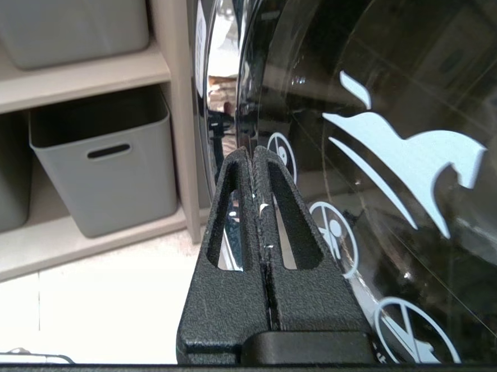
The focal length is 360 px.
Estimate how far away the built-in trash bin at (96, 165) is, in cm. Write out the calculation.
Actual size ~ 24.1 cm
Edge pixels: (49, 175), (172, 150)
Apparent size = sqrt((172 - 49)**2 + (175 - 150)**2) = 126 px
Depth = focal length * actual size / apparent size = 360 * 24.1 / 126 = 68.9 cm
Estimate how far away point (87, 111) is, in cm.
91.5
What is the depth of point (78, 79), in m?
0.599
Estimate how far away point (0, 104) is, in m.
0.556
